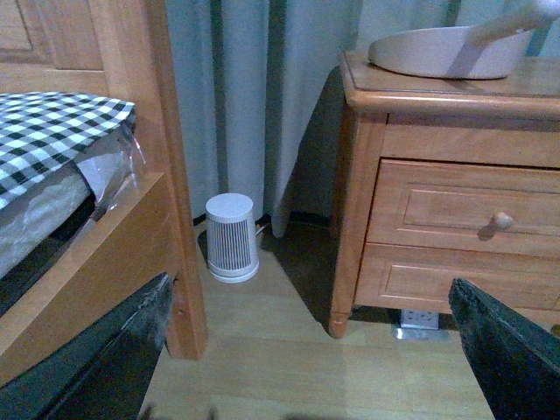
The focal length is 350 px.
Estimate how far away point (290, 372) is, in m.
0.661
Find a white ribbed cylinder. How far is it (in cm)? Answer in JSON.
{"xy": [232, 237], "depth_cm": 81.8}
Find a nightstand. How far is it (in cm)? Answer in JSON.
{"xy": [420, 201], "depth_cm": 49.1}
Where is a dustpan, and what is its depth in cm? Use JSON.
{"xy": [446, 52], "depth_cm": 46.0}
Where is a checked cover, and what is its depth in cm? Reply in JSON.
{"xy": [52, 130], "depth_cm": 29.4}
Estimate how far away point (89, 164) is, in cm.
33.5
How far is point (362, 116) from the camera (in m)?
0.435
